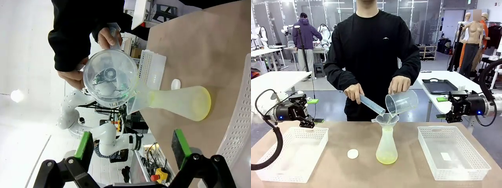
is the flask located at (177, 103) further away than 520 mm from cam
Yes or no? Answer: no
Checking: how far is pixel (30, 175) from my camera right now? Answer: 2086 mm
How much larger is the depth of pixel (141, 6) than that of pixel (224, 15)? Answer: 967 mm
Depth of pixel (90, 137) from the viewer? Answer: 127 mm
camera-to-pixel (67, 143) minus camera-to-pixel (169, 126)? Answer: 2935 mm
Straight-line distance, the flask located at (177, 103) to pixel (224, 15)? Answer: 295 mm
